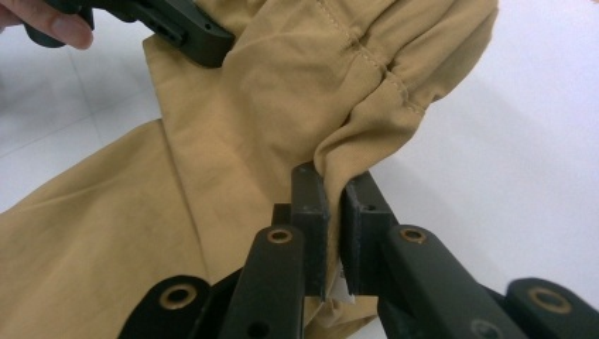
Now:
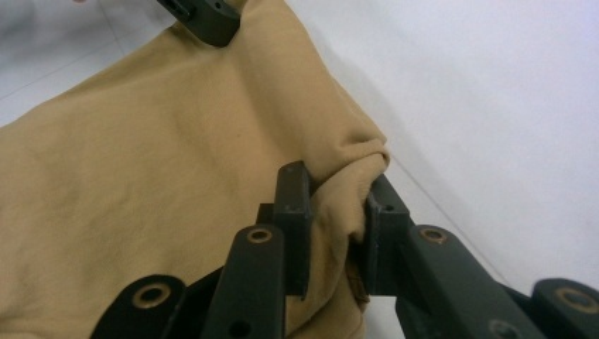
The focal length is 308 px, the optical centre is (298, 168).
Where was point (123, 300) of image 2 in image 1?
on the gripper
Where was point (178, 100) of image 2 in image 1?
[139, 179]
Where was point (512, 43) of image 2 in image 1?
[422, 129]
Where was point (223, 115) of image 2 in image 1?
[176, 193]
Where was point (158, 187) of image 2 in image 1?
[114, 258]
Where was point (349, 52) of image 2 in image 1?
hidden
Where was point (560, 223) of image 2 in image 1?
hidden
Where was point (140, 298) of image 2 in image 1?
on the gripper
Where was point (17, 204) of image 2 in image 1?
out of view
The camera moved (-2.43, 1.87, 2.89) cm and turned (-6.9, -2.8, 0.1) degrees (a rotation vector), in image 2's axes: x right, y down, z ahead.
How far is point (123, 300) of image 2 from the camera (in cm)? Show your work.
In image 1: it moves with the camera, so can't triangulate
Depth ≈ 5.2 cm
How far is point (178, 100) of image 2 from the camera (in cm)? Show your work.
In image 1: (139, 179)
Lens distortion: small
Without the rotation = (139, 179) rotated by (6.9, 2.8, -0.1) degrees = (157, 142)
Disparity in y = 142 - 100 = 42 px
Pixels from centre = 142 - 168 = -26 px
Depth = (focal length × move down - pixels from centre × move ahead) / disparity = (308 × 1.87 - (-26) × 2.89) / 42 = (575.96 - (-75.14)) / 42 = 651.1 / 42 = 15.5 cm
